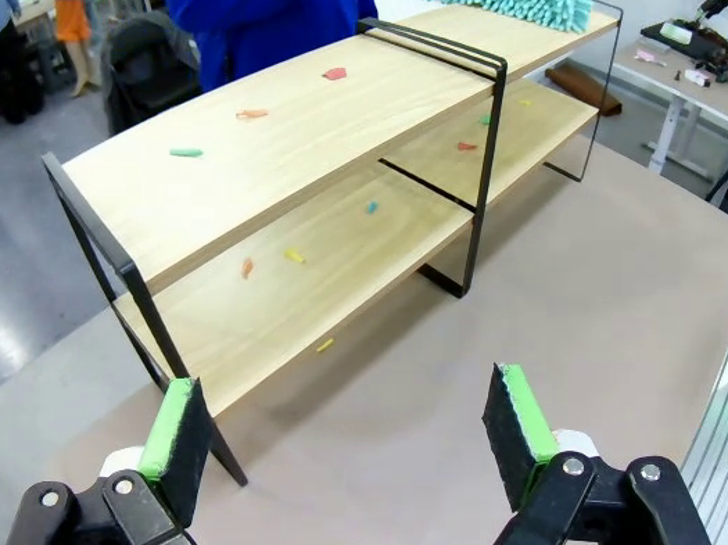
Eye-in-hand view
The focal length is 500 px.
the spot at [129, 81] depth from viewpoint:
1.69 m
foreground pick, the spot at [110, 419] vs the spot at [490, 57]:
the spot at [490, 57]
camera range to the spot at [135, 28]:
1.60 m
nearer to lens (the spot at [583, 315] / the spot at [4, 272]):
the spot at [583, 315]
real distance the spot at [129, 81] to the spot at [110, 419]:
1.56 m
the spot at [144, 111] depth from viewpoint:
1.66 m
